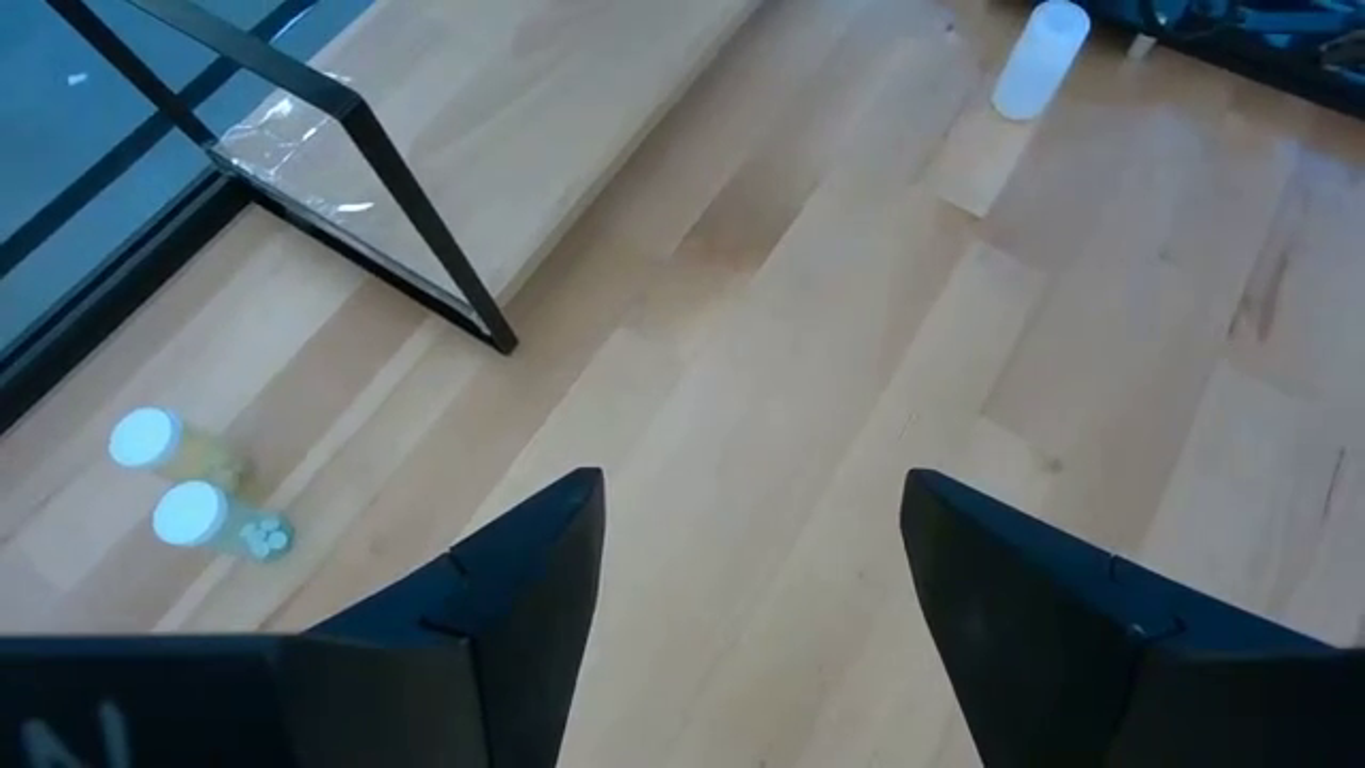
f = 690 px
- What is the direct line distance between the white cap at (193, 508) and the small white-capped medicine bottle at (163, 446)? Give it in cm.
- 3.4 centimeters
